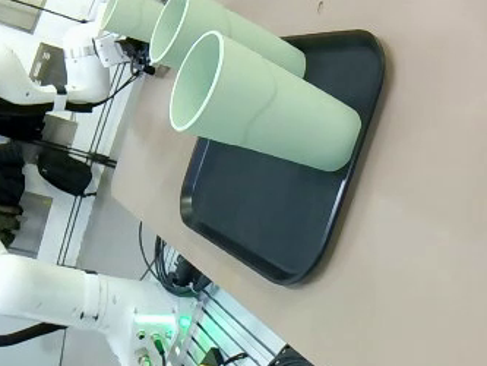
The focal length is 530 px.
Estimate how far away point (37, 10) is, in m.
3.666
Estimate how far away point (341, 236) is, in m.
0.468
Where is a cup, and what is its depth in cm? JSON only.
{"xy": [233, 98], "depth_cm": 39.0}
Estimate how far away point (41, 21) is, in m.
3.703
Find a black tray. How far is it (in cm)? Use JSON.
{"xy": [265, 208], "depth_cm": 58.2}
